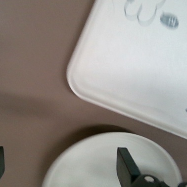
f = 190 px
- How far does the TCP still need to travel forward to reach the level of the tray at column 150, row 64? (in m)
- 0.107 metres
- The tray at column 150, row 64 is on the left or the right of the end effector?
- right
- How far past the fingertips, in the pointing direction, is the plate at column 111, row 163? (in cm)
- 11.8 centimetres
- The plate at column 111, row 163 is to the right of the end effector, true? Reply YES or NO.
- YES
